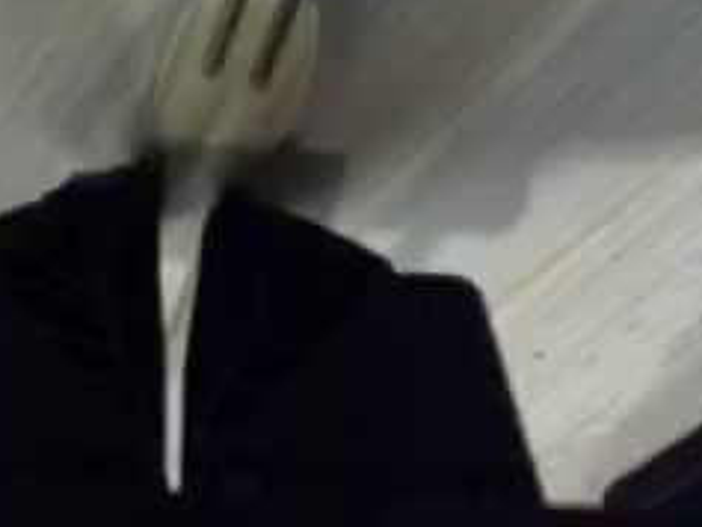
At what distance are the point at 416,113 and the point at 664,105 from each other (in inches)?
1.73

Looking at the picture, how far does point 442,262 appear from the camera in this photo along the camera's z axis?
0.223 metres

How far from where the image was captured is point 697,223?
0.224m

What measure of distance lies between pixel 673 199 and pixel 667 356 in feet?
0.146

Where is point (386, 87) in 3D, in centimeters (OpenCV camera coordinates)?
(0.6, -3.1, 19.2)

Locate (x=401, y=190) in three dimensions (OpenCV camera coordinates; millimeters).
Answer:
(9, -14, 210)

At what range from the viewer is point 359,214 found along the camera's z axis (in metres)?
0.212

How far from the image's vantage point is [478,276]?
0.227 metres

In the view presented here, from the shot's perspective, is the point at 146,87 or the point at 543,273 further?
the point at 543,273

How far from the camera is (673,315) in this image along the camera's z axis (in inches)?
9.48

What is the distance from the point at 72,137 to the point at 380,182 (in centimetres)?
5.8

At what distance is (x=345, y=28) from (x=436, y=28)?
1.6cm

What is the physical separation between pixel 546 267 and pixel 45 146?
0.102 meters

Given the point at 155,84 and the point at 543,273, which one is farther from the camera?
the point at 543,273

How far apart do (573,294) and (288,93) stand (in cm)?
8.1

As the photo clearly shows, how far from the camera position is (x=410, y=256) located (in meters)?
0.221

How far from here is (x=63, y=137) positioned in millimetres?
191

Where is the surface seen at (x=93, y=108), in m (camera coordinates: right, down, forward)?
(-0.046, -0.028, 0.188)

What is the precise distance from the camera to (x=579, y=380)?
0.826ft

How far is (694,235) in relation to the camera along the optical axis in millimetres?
226
